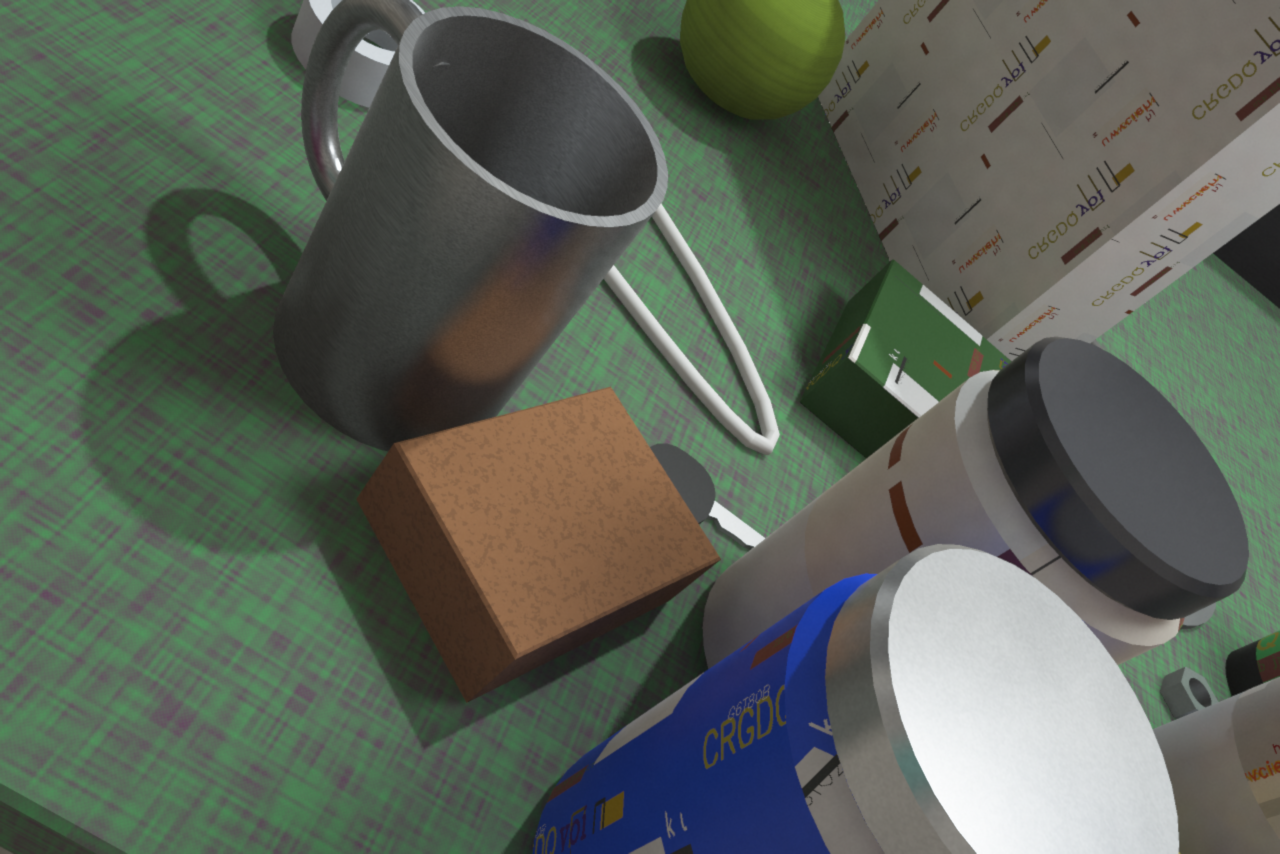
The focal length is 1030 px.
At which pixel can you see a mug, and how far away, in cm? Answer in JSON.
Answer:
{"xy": [443, 238], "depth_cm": 22.4}

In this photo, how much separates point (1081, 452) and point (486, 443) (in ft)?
0.457

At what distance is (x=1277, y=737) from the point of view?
0.336 m

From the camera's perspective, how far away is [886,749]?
15.3 cm

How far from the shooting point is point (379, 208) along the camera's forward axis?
229mm

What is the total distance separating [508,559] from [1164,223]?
0.991 feet

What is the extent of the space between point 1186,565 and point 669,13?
1.329 feet

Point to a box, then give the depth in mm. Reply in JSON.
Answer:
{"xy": [532, 534], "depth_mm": 253}

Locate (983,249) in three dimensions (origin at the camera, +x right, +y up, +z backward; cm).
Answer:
(15.1, 7.8, -45.2)

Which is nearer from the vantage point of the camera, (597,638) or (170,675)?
(170,675)

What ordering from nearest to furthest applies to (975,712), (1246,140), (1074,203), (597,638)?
(975,712) → (597,638) → (1246,140) → (1074,203)

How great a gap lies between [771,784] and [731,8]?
367mm

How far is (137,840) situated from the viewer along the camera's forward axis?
7.78 inches

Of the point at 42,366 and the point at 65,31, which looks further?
the point at 65,31

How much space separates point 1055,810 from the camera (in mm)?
160

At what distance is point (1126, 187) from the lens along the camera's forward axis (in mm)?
398

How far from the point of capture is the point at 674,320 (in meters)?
0.381

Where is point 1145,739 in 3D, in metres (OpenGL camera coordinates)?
(0.090, -0.056, -0.183)

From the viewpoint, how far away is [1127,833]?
16.6cm
